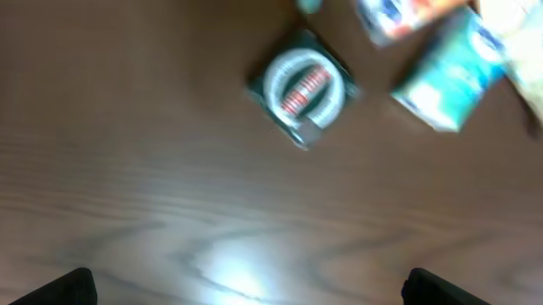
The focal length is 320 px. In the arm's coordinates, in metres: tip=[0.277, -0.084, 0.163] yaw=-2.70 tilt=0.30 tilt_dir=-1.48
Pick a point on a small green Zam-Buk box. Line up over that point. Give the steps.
Small green Zam-Buk box: pixel (301, 87)
Where the gripper would land: (223, 180)
Error right in the image: about 0.056 m
Error up in the image: about 0.074 m
Image right, in the arm's axes = (cos(yaw), sin(yaw)) = (cos(-2.70), sin(-2.70)) = (-0.904, -0.427)
Image up, in the arm's axes = (-sin(yaw), cos(yaw)) = (0.427, -0.904)
Move = error right * image right + error up * image up = 0.056 * (-0.904, -0.427) + 0.074 * (0.427, -0.904) = (-0.019, -0.091) m
New position = tip + move = (0.277, -0.084) + (-0.019, -0.091) = (0.258, -0.175) m
Distance to move = sqrt((-0.019)^2 + (-0.091)^2) = 0.093 m
Lined up already (within 0.02 m)? 0.093 >= 0.02, so no
